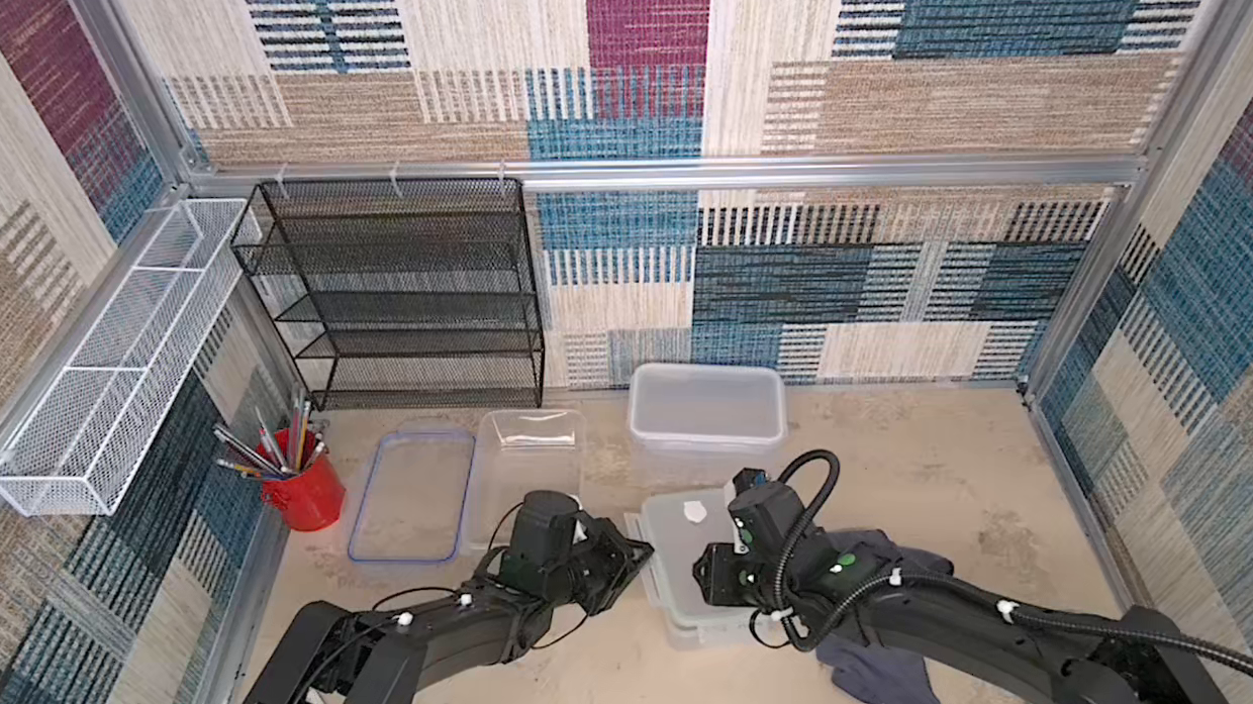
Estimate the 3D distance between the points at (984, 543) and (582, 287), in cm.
66.9
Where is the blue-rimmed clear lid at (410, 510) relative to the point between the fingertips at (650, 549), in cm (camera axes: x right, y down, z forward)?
-34.6, -3.8, 17.9
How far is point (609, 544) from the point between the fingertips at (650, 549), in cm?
10.8
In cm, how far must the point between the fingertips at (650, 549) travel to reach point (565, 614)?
15.6
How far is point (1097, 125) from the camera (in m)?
0.936
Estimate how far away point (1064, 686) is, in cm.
48.3
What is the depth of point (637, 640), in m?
0.967
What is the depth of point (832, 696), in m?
0.915
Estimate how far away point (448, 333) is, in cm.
116.5
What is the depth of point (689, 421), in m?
1.054
